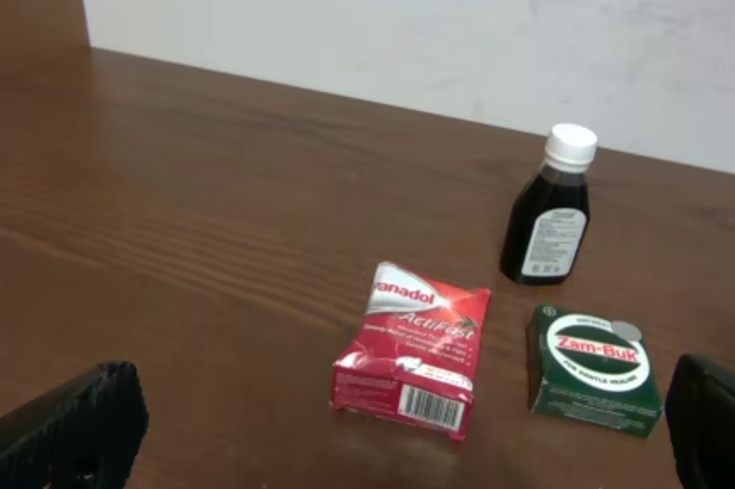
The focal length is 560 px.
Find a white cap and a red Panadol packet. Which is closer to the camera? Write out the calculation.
White cap: pixel (572, 140), depth ≈ 33.6 cm
Red Panadol packet: pixel (406, 367), depth ≈ 26.7 cm
Comparison: 26.7 < 33.6
Closer to the camera: red Panadol packet
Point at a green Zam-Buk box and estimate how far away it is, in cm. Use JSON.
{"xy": [590, 377], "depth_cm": 28.7}
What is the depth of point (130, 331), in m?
0.32
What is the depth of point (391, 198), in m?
0.47
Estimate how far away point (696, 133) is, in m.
0.56
